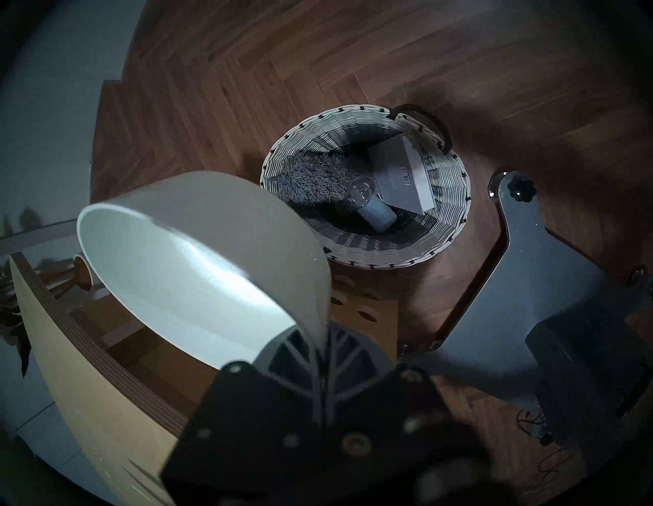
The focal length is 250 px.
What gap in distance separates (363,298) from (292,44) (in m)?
0.826

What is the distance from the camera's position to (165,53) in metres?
0.853

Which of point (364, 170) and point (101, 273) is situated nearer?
point (101, 273)

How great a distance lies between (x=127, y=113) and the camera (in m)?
0.986

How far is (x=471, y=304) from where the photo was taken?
2.291ft

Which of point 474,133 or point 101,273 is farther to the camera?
point 474,133

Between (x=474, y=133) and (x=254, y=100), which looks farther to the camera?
(x=254, y=100)

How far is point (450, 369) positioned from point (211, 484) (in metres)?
0.934

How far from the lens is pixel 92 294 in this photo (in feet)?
4.173

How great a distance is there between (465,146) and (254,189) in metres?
0.774

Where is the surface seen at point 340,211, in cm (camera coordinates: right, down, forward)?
(5.3, -13.1, 76.2)

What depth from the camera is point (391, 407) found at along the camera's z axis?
0.061m

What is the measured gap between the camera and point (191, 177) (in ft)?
0.324

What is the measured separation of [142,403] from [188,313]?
0.084 m

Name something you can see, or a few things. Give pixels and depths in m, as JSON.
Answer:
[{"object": "bowl", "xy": [198, 261], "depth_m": 0.164}, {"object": "basket", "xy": [456, 212], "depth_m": 0.468}, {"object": "box", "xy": [406, 173], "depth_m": 0.488}, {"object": "grey fluffy duster", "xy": [318, 176], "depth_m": 0.571}, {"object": "bottle", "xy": [374, 212], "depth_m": 0.704}]

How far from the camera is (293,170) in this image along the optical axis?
0.552 m

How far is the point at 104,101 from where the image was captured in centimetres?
101.8

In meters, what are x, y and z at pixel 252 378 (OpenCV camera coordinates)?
(-0.022, 0.039, 0.074)
